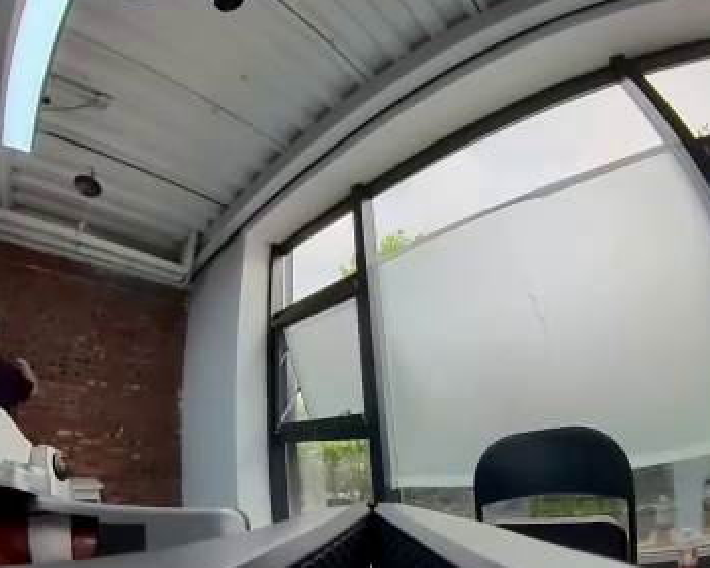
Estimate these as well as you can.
Could you estimate how far point (300,284) is from the camera? Round it. Answer in a sentence.
The depth of point (300,284) is 235 cm.
Calculate the distance from point (298,239) to point (300,284). Round it. Answer in a sentence.
As the crow flies, point (298,239) to point (300,284) is 37 cm.
Is point (363,415) less than 230 cm away from where the picture was taken? (yes/no)
yes
Give me the range from the camera to point (112,277). Round it. Answer in a sentence.
Measured from the camera, point (112,277) is 249 cm away.
How far is point (603,122) from me, looking through this camera? Round it. Answer in a sentence.
In camera coordinates, point (603,122) has a depth of 117 cm.
